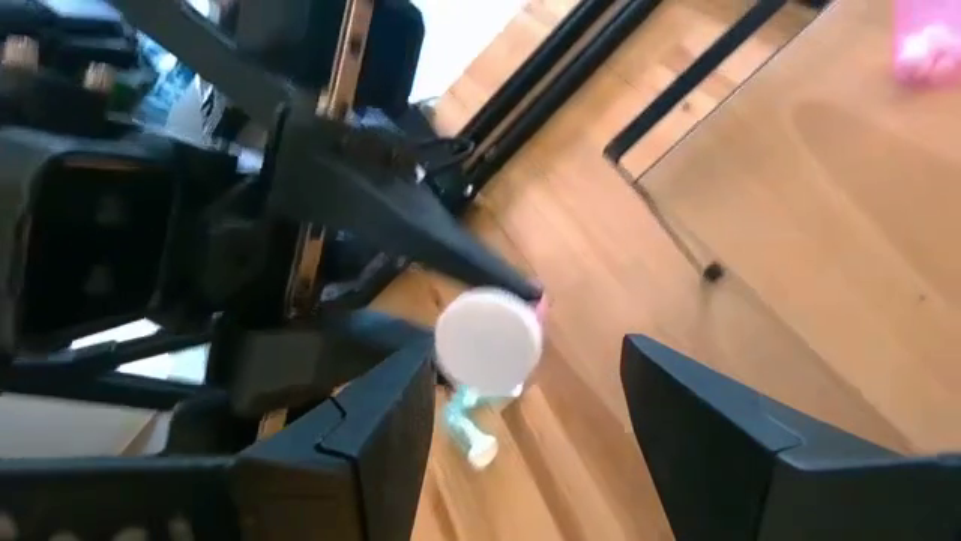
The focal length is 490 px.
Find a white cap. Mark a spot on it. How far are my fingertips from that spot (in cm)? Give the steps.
Where the fingertips would meet: pixel (536, 354), depth ~ 10.9 cm
White cap: pixel (488, 335), depth ~ 12.8 cm
Forward = object depth - fingertip depth = 12.8 - 10.9 = 1.9 cm
Right of the fingertips ~ -1.1 cm
Down from the fingertips ~ -0.2 cm
Distance = sqrt(forward**2 + right**2 + down**2) = sqrt(1.9**2 + (-1.1)**2 + (-0.2)**2) = 2.2 cm
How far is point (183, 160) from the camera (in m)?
0.138
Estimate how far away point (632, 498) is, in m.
0.338
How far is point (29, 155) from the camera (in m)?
0.104
